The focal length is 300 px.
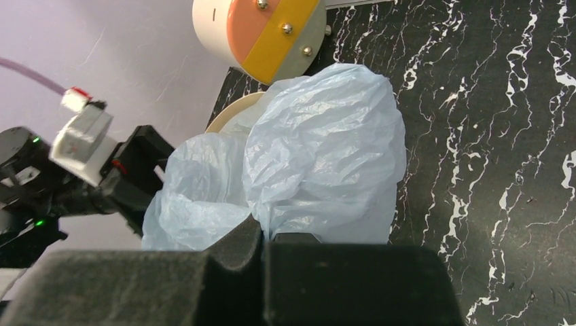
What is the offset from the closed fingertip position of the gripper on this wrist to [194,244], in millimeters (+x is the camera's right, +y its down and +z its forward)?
(-55, 35, 49)

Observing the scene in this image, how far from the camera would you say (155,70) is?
2.640 ft

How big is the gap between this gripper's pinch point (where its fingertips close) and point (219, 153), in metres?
0.104

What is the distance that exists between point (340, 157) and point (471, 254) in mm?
403

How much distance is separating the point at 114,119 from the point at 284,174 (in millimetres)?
785

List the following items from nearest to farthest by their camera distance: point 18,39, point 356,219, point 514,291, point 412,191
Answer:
point 356,219 < point 514,291 < point 412,191 < point 18,39

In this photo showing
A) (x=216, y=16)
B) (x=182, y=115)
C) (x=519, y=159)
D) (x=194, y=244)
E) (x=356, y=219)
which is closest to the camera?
(x=356, y=219)

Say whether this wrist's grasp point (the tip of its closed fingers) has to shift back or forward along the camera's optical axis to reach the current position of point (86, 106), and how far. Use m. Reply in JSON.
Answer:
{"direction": "forward", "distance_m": 0.124}

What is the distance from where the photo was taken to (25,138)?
11.40 inches

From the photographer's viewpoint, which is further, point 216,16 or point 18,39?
point 18,39

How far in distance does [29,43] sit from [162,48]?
0.925 feet

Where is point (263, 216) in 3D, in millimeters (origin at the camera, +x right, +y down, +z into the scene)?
(-9, 18, 108)

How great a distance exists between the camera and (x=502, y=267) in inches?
15.55

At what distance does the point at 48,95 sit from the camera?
2.135 ft

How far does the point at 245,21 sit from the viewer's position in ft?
1.760

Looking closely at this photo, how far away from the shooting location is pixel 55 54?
644 millimetres

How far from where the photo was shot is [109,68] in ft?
2.371

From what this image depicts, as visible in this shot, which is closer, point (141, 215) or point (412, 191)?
point (141, 215)

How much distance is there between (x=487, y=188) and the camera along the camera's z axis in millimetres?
430

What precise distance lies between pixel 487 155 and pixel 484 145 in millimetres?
17

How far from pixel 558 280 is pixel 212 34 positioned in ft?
2.174

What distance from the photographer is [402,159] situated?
12.6 centimetres

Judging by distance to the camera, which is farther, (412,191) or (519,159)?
(412,191)

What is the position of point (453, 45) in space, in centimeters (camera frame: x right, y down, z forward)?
(29.2, -21.4, 51.6)

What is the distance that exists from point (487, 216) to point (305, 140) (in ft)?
1.341

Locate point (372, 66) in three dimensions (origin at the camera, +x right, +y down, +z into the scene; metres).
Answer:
(0.172, -0.205, 0.602)

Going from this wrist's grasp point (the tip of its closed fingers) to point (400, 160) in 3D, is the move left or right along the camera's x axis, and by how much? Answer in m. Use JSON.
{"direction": "right", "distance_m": 0.056}
